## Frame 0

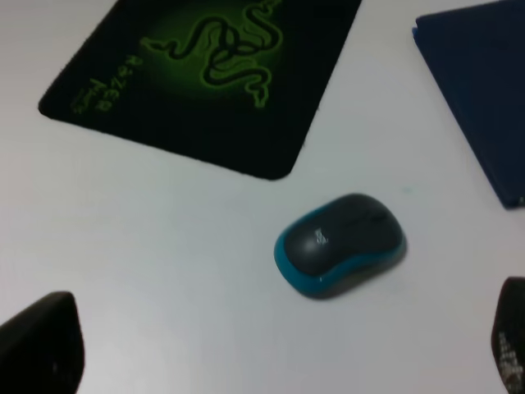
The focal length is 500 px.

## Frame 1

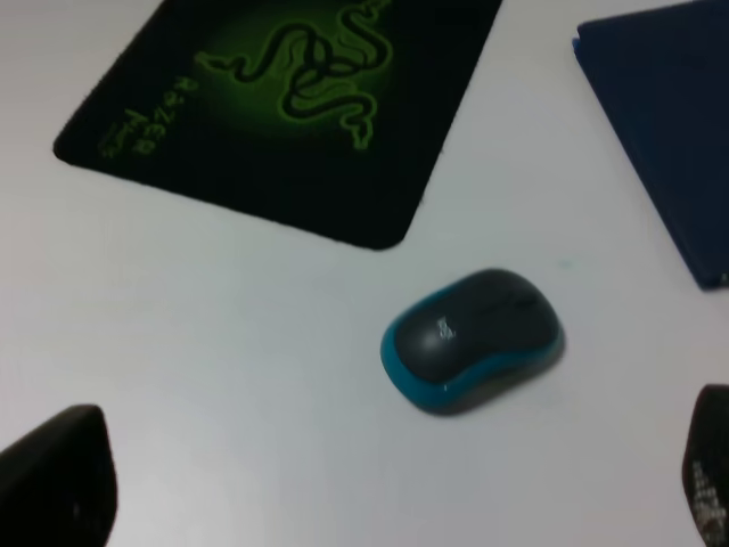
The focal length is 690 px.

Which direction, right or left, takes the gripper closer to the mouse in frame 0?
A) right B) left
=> A
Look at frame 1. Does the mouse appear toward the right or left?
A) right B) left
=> A
